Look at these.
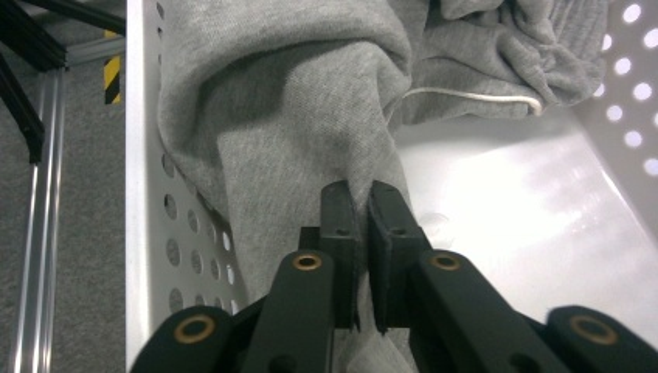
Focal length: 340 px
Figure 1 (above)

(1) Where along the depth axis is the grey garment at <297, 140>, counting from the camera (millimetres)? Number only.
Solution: 105
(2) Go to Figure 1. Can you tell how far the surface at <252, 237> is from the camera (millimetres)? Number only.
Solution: 92
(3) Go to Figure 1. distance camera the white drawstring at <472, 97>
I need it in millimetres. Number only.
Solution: 160
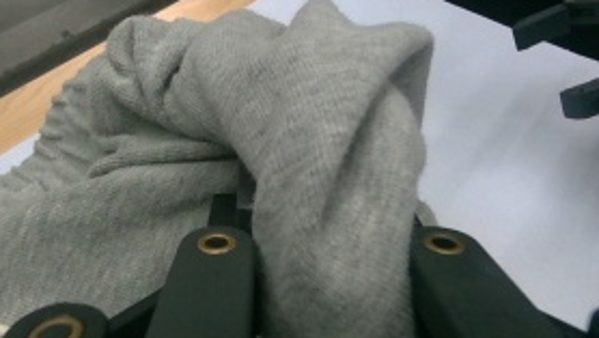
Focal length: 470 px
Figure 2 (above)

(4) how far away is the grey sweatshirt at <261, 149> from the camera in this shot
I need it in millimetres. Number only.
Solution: 85
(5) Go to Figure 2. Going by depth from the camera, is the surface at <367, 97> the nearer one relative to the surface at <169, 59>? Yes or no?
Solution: yes
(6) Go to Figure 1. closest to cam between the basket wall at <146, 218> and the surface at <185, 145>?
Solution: basket wall at <146, 218>
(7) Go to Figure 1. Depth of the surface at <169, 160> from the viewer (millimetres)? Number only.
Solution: 114
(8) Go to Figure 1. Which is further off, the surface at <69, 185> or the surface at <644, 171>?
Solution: surface at <69, 185>
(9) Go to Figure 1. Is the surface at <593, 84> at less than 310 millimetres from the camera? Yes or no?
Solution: yes
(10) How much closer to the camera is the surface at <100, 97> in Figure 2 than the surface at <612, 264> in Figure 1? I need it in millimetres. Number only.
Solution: 28
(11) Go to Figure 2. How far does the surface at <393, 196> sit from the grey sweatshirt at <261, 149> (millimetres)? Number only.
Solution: 24
